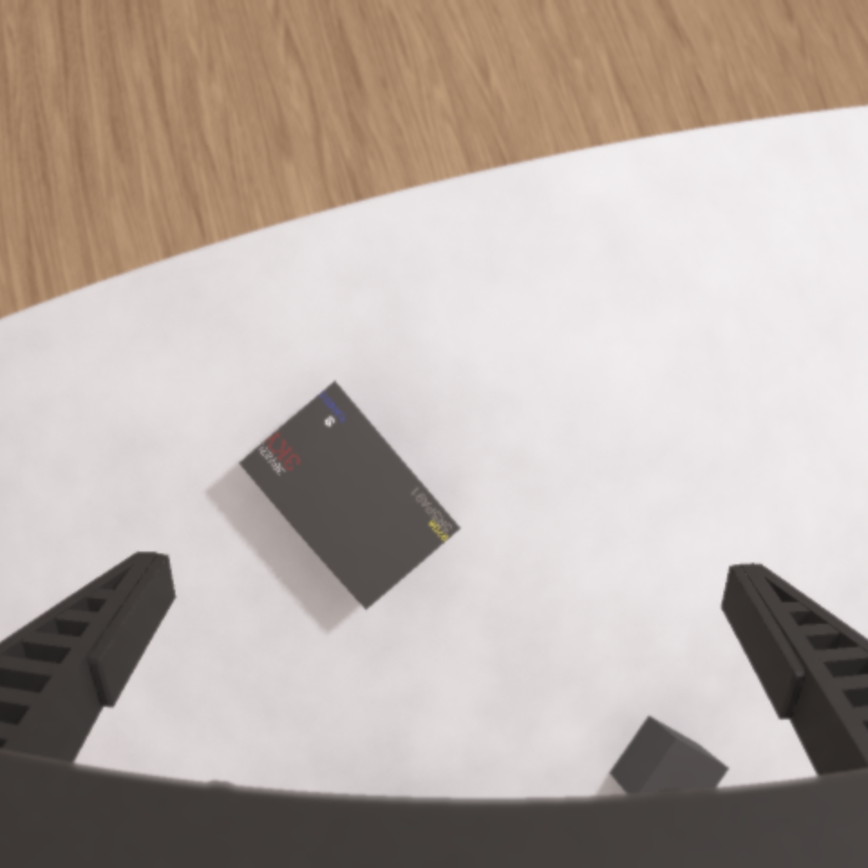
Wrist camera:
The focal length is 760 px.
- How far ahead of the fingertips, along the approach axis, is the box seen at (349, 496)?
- 0.169 m
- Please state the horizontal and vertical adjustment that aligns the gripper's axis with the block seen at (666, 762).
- 0.094 m right, 0.179 m down
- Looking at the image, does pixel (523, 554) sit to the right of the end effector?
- yes
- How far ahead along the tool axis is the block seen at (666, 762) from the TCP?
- 0.132 m
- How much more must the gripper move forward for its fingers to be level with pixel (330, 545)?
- 0.160 m
